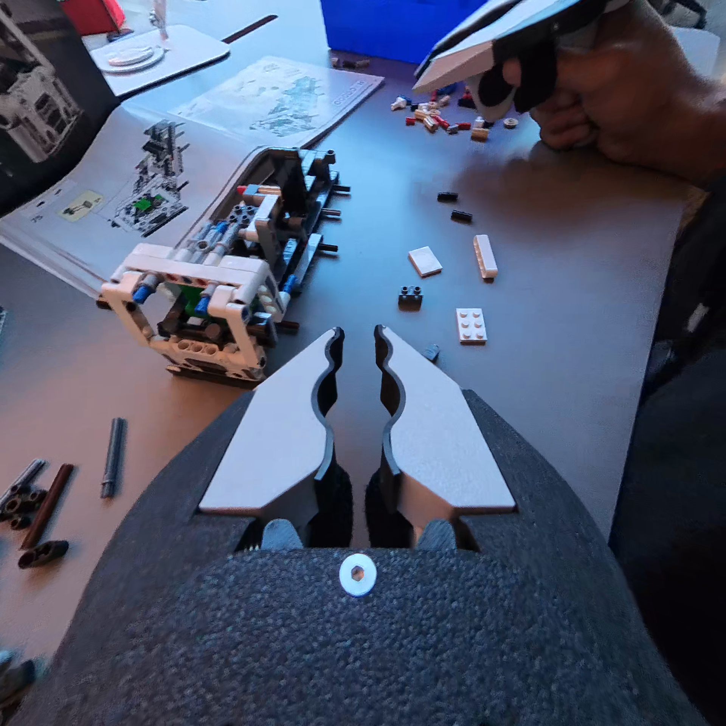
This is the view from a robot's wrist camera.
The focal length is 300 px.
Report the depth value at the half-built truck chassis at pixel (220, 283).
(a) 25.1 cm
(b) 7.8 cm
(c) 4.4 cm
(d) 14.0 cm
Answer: (d)
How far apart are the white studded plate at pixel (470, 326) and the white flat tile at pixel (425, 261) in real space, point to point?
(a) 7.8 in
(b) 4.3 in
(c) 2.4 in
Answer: (c)
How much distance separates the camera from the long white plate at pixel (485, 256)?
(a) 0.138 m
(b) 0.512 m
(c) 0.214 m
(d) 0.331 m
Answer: (c)
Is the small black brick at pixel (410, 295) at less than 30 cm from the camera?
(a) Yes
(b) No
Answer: (a)
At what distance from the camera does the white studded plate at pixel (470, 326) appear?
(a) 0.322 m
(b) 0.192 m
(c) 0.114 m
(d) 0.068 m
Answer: (b)
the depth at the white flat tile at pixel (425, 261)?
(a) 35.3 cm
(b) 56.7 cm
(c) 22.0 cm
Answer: (c)
